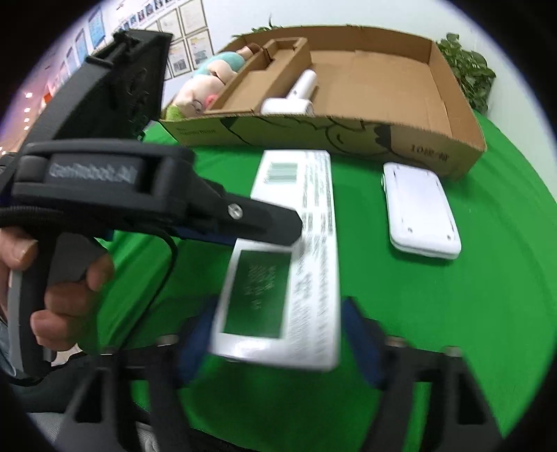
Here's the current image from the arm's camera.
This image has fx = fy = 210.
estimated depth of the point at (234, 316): 9.5 cm
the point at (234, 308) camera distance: 9.7 cm
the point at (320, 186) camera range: 14.1 cm
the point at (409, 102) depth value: 22.9 cm
